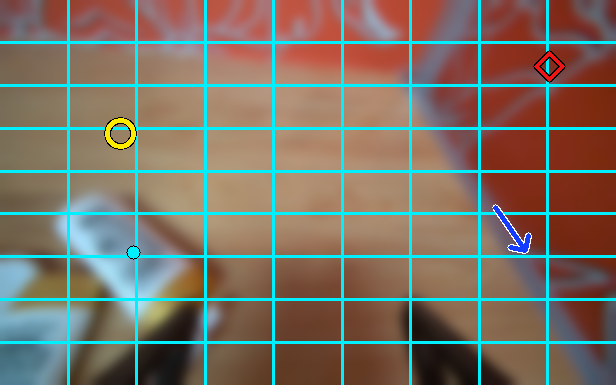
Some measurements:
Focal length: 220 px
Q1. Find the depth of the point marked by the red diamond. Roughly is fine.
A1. 239 millimetres

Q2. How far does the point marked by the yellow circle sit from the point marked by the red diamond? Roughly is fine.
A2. 480 millimetres

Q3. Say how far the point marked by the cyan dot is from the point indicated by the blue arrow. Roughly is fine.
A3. 385 millimetres

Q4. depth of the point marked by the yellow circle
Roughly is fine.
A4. 238 millimetres

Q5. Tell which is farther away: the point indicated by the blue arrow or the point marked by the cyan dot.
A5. the point indicated by the blue arrow

